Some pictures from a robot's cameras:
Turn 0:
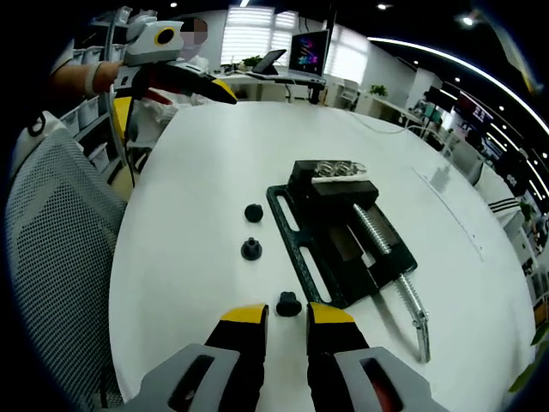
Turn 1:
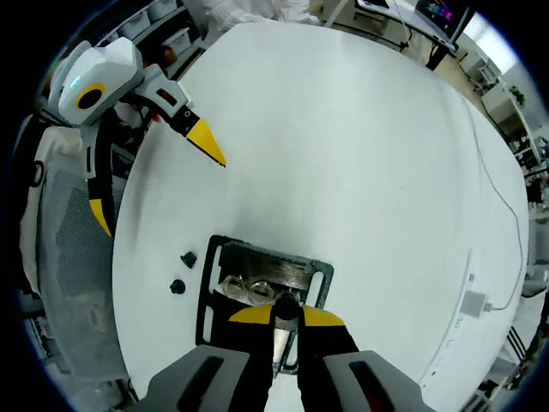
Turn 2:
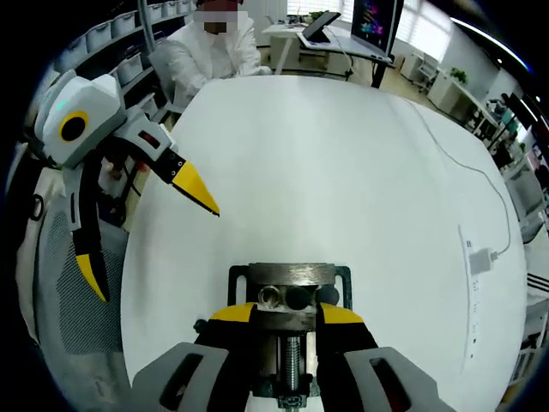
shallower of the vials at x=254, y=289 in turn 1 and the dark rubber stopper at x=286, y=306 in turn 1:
The dark rubber stopper
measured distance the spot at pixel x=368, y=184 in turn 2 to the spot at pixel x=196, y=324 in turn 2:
299 mm
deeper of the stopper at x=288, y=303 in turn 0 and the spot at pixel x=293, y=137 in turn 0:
The spot at pixel x=293, y=137 in turn 0
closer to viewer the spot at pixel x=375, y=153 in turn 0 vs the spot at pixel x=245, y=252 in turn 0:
The spot at pixel x=245, y=252 in turn 0
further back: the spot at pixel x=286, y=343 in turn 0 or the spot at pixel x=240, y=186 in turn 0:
The spot at pixel x=240, y=186 in turn 0
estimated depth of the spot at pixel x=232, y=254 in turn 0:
154 mm
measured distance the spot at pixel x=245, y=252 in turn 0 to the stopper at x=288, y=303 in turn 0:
57 mm
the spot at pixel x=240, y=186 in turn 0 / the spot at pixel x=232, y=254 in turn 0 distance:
94 mm
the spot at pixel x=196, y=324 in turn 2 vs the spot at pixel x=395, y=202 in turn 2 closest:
The spot at pixel x=196, y=324 in turn 2
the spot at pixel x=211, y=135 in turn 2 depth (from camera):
289 mm
